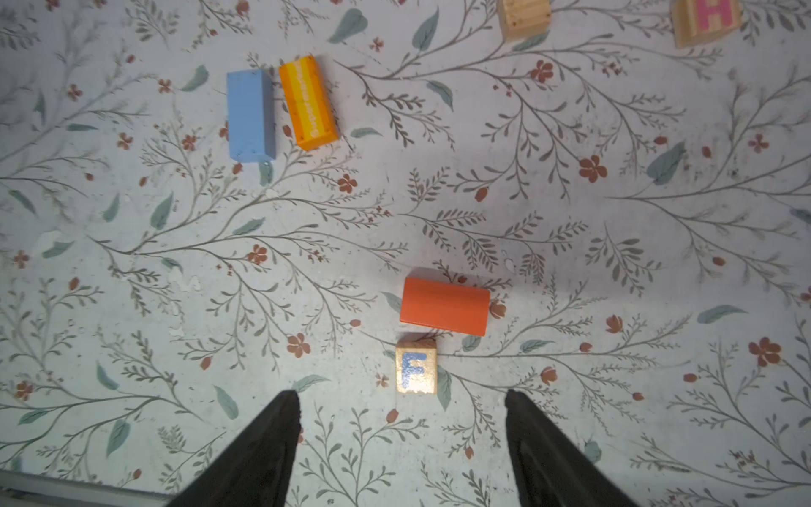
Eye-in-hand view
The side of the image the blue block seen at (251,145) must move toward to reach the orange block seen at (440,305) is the right.
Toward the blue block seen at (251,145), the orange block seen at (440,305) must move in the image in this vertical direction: up.
